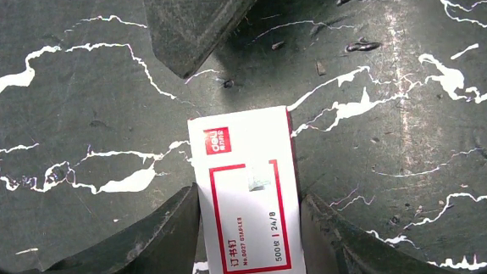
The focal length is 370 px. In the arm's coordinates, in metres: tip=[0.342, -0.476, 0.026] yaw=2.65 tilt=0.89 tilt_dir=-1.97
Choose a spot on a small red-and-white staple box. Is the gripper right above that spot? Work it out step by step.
Small red-and-white staple box: pixel (249, 194)
Spot straight below the gripper: (248, 199)
Gap right in the picture ≈ 0.001 m
Gap up in the picture ≈ 0.002 m
Picture right, in the arm's axes = (cos(yaw), sin(yaw)) = (cos(2.65), sin(2.65)) = (-0.882, 0.472)
Picture up, in the arm's axes = (-sin(yaw), cos(yaw)) = (-0.472, -0.882)
Move = gap right × picture right + gap up × picture up = 0.001 × (-0.882, 0.472) + 0.002 × (-0.472, -0.882) = (-0.002, -0.001) m
Target = tip + move = (0.342, -0.476) + (-0.002, -0.001) = (0.340, -0.477) m
Length of the move = √((-0.002)² + (-0.001)²) = 0.002 m
Lined up (within 0.02 m)? 0.002 < 0.02, so yes
